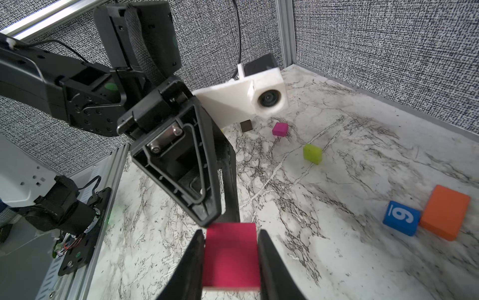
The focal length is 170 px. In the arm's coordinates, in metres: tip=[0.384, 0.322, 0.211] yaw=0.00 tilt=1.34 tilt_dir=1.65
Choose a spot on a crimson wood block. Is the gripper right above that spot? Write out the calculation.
Crimson wood block: pixel (230, 254)
Going straight down, the gripper lands at: (230, 239)
Error right in the picture ≈ -0.001 m
Error up in the picture ≈ -0.007 m
Picture right, in the arm's axes = (cos(yaw), sin(yaw)) = (cos(0.00), sin(0.00)) = (1.000, 0.000)
Picture up, in the arm's axes = (-sin(yaw), cos(yaw)) = (0.000, 1.000)
Move = error right × picture right + error up × picture up = -0.001 × (1.000, 0.000) + (-0.007) × (0.000, 1.000) = (-0.001, -0.007) m
Target = tip + move = (0.384, 0.322) + (-0.001, -0.007) = (0.383, 0.315) m
Length of the move = √((-0.001)² + (-0.007)²) = 0.007 m
Lined up (within 0.02 m)? 0.007 < 0.02, so yes
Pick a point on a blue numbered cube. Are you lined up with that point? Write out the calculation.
Blue numbered cube: pixel (401, 218)
Going straight down, the gripper lands at: (230, 239)
Error right in the picture ≈ 0.178 m
Error up in the picture ≈ 0.065 m
Picture right, in the arm's axes = (cos(yaw), sin(yaw)) = (cos(0.00), sin(0.00)) = (1.000, 0.000)
Picture up, in the arm's axes = (-sin(yaw), cos(yaw)) = (0.000, 1.000)
Move = error right × picture right + error up × picture up = 0.178 × (1.000, 0.000) + 0.065 × (0.000, 1.000) = (0.178, 0.065) m
Target = tip + move = (0.384, 0.322) + (0.178, 0.065) = (0.562, 0.387) m
Length of the move = √(0.178² + 0.065²) = 0.189 m
Lined up (within 0.02 m)? 0.189 ≥ 0.02, so no
